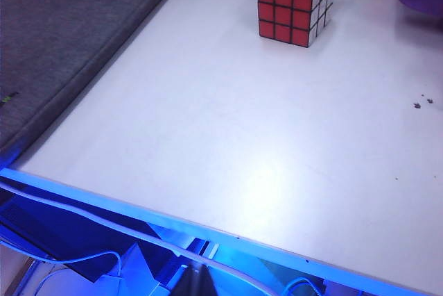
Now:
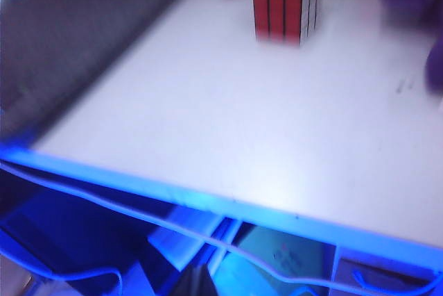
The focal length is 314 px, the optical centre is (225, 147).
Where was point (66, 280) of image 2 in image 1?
[65, 263]
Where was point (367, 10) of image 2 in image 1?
[382, 5]
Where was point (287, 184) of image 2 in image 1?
[295, 220]
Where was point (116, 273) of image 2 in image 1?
[115, 254]
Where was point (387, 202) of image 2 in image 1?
[403, 246]
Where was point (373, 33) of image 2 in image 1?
[389, 33]
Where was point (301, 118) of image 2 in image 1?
[310, 138]
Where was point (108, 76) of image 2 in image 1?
[99, 78]
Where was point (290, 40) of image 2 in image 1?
[298, 40]
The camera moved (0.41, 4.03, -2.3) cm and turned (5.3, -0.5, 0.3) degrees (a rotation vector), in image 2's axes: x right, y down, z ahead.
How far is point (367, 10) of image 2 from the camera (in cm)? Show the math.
Match in image 1: (382, 5)
Lens distortion: small
Without the rotation = (382, 5) rotated by (-5.3, 0.5, -0.3) degrees = (379, 37)
Shift in y = 37 - 10 = 27 px
Pixels from centre = 37 - 147 = -110 px
Depth = (focal length * move down - pixels from centre * move ahead) / shift = (314 * 4.03 - (-110) * (-2.3)) / 27 = (1265.42 - 253) / 27 = 1012.42 / 27 = 37.5 cm
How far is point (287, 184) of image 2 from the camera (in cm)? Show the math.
Match in image 1: (295, 220)
Lens distortion: small
Without the rotation = (295, 220) rotated by (-5.3, 0.5, -0.3) degrees = (300, 251)
Shift in y = 251 - 184 = 67 px
Pixels from centre = 251 - 147 = 104 px
Depth = (focal length * move down - pixels from centre * move ahead) / shift = (314 * 4.03 - 104 * (-2.3)) / 67 = (1265.42 - (-239.2)) / 67 = 1504.62 / 67 = 22.5 cm
